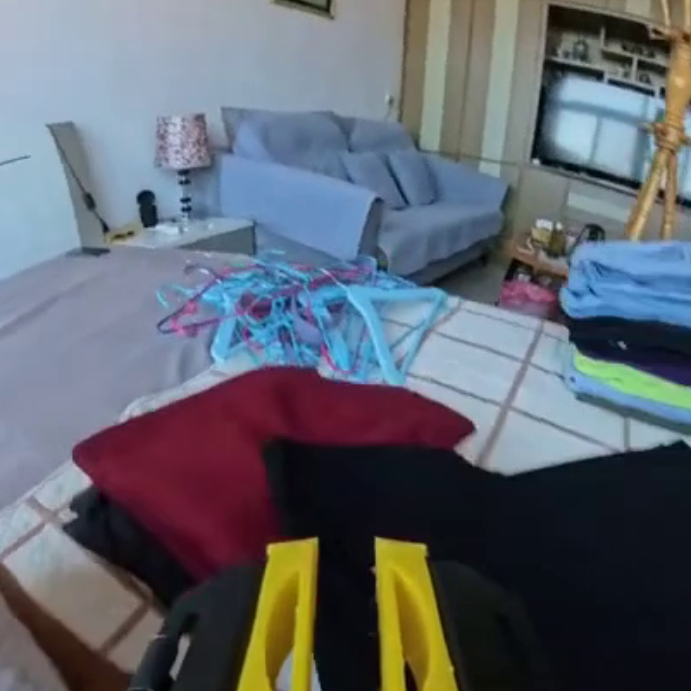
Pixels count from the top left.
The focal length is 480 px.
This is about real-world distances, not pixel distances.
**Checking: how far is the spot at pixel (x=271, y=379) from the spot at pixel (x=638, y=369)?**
About 66.9 cm

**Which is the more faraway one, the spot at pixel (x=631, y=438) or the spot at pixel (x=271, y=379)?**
The spot at pixel (x=631, y=438)

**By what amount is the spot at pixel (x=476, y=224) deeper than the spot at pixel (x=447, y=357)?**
About 258.4 cm

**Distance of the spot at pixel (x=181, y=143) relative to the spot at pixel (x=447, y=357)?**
About 197.5 cm

